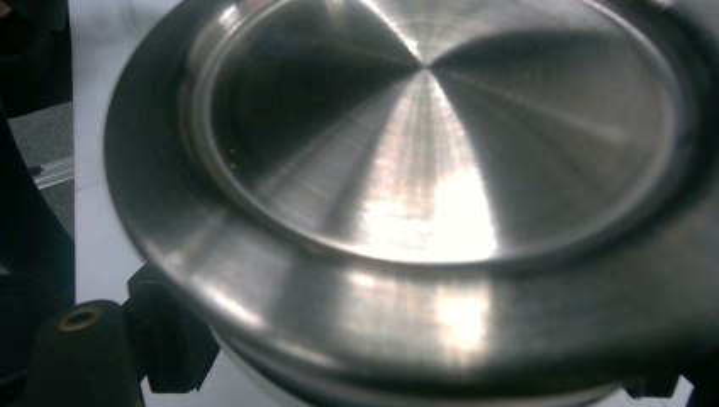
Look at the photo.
The nearer to the camera, of the point at 112,26 and the point at 116,356, is the point at 116,356.
Between the point at 190,380 and the point at 111,22, the greater distance from the camera belongs to the point at 111,22.
Of the point at 180,324 and the point at 82,68, the one with the larger depth is the point at 82,68.
The point at 89,221 has a depth from the camera of 7.6 inches.
The actual distance between the point at 116,356 and the point at 112,26 is close to 13.1 inches.
